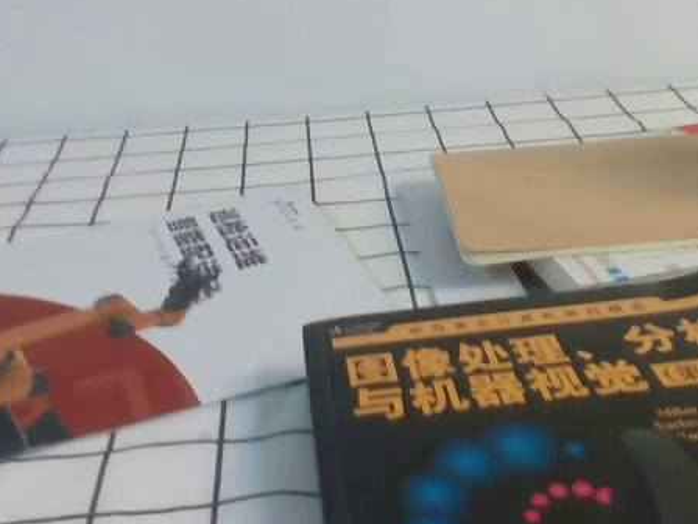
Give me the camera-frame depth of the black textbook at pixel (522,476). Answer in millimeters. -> ~323 millimeters.
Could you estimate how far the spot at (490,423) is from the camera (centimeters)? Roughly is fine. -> ~35 centimeters.
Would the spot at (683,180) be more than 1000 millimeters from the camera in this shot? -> No.
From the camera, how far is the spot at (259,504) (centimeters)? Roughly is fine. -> ~37 centimeters.
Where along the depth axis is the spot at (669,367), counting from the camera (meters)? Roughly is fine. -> ~0.37 meters.
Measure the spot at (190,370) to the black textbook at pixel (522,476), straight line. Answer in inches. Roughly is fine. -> ~7 inches.
